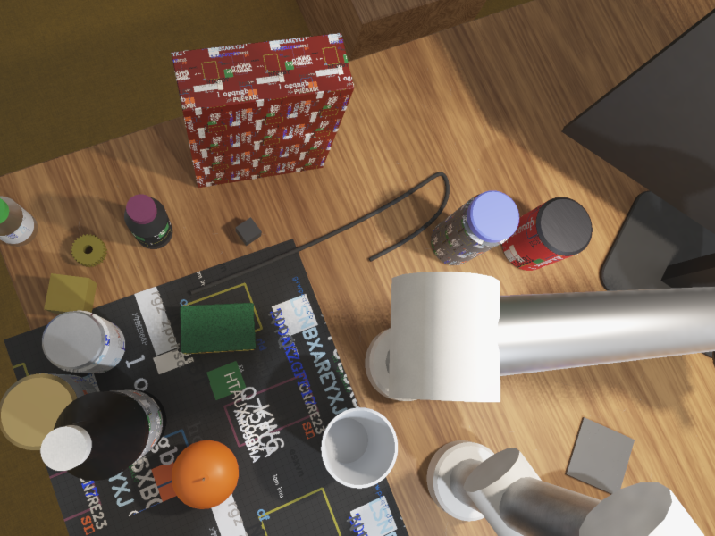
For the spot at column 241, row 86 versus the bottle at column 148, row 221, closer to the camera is the spot at column 241, row 86.
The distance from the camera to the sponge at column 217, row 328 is 74 centimetres.
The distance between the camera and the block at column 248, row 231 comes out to 78 centimetres.
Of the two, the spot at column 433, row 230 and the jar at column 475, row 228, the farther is the spot at column 433, row 230.
